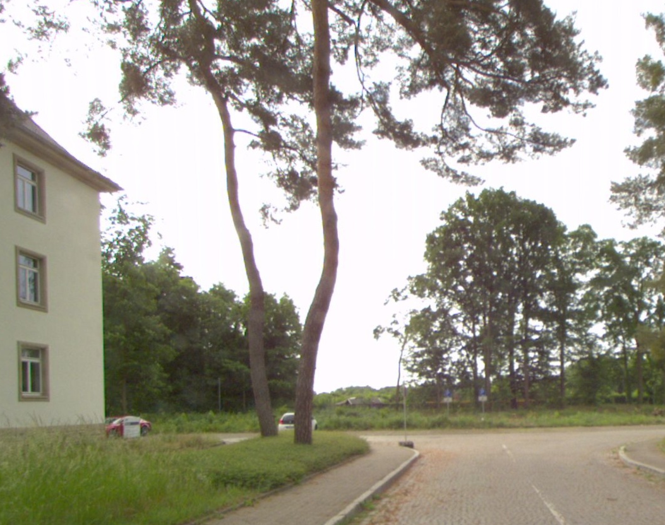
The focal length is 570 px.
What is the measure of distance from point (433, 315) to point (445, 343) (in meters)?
3.89

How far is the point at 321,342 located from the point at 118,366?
45.1 m

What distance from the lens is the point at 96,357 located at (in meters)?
28.7

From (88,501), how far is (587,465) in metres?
12.4

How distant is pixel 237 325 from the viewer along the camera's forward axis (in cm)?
7991

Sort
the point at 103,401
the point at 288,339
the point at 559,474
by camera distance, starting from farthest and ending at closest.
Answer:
the point at 288,339
the point at 103,401
the point at 559,474

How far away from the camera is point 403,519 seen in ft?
27.2

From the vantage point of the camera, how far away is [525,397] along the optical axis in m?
67.9

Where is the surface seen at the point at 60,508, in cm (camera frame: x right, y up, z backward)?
(-275, -258, -643)

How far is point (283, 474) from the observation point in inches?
443

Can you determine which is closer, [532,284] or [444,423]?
[444,423]

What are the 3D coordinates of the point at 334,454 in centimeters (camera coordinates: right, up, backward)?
(7, -507, -1528)

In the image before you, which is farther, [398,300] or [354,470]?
[398,300]

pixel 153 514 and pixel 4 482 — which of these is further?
pixel 153 514

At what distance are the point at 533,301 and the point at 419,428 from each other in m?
33.4

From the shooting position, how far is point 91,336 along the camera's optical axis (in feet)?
93.7

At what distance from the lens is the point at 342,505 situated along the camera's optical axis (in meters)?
9.33

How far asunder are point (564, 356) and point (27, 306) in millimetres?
60251

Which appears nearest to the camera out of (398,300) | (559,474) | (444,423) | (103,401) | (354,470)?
(559,474)

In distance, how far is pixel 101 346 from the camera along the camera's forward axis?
29.2 m

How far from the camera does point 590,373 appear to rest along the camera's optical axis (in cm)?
7040

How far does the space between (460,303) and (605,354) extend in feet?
67.3

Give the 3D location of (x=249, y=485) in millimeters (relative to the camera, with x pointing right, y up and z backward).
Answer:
(-1398, -3791, -9948)
